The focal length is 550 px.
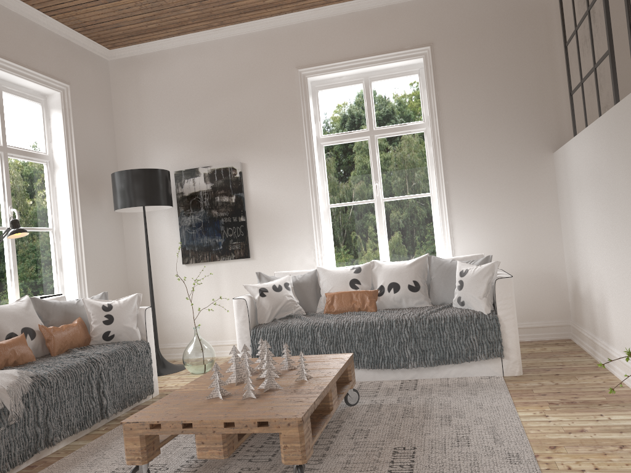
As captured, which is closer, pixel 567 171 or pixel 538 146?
pixel 567 171

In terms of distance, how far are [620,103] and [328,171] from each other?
9.17ft

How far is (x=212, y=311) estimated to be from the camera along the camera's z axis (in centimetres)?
523

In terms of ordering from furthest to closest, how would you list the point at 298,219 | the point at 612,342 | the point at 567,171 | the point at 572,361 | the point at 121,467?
the point at 298,219 > the point at 567,171 > the point at 572,361 > the point at 612,342 > the point at 121,467

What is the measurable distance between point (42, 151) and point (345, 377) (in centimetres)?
339

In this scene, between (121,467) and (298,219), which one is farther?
(298,219)

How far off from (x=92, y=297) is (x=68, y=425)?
3.73 feet

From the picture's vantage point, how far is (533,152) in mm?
4555

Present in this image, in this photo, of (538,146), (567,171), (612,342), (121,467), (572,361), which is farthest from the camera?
(538,146)

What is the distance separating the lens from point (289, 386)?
257 centimetres

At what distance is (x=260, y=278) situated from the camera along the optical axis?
4.26 metres

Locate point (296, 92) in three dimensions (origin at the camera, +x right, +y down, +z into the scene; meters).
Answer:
(-0.18, -1.33, 5.03)

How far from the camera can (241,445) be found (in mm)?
2696

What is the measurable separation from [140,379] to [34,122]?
2505 mm

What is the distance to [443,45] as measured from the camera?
472 centimetres

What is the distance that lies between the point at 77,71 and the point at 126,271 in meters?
1.92

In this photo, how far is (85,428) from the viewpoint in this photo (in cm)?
307

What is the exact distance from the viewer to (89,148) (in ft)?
16.5

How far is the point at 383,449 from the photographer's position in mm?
2468

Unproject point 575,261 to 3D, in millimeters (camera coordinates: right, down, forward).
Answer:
(1962, 188, 4119)

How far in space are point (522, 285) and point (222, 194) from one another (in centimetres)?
280

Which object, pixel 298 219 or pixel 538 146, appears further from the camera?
pixel 298 219

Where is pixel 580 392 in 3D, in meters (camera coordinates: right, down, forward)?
(1.47, 0.86, 3.02)
